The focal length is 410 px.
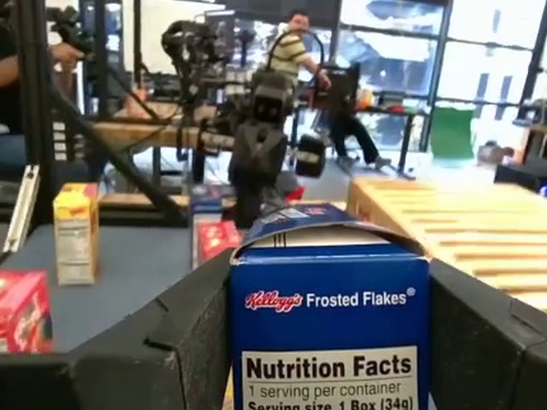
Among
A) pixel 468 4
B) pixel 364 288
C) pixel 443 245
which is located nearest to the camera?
pixel 364 288

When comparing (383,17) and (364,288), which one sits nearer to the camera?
(364,288)

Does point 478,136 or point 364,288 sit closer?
point 364,288

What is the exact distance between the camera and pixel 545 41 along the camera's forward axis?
4389 millimetres

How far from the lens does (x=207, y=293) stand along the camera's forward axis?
3.02 inches

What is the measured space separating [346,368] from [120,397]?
0.171 ft

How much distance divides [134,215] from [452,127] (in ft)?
15.47

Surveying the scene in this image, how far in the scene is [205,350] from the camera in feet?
0.23

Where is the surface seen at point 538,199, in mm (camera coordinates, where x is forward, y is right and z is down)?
(561, 376, -8)

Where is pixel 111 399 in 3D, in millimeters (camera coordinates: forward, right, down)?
(41, -16, 19)

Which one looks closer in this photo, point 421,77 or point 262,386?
point 262,386

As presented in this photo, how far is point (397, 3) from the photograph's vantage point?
14.401 ft

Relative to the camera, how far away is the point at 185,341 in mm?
62

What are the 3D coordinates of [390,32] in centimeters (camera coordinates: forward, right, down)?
(449.2, 132.0, -194.2)

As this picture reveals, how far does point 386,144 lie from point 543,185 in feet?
6.02

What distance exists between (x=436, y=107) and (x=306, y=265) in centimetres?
513.7

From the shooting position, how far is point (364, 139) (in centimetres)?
453.9

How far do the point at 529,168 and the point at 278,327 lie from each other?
416.4cm

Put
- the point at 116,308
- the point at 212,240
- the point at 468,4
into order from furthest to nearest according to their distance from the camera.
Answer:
the point at 468,4 → the point at 116,308 → the point at 212,240

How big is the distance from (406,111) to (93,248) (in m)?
4.59

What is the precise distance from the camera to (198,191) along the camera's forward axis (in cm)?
58.1

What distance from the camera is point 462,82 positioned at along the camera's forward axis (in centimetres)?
463.1

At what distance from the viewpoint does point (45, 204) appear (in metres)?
0.72
